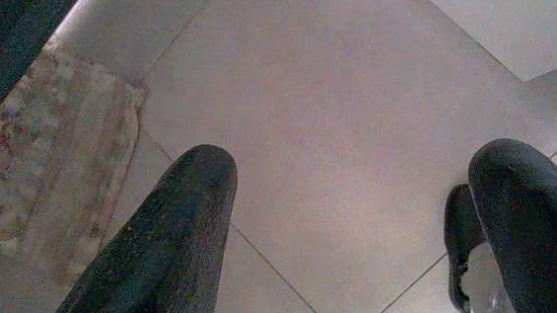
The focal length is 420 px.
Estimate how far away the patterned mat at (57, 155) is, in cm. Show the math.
True size ≈ 35.7 cm
Edge pixels: (24, 260), (88, 62)
Apparent size = √((88 − 24)² + (260 − 62)²) = 208 px
Distance = focal length × true size ÷ apparent size = 420 × 35.7 ÷ 208 = 72.1 cm
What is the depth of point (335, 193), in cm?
65.7
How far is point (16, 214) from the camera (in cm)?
71.0
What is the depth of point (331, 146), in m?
0.659
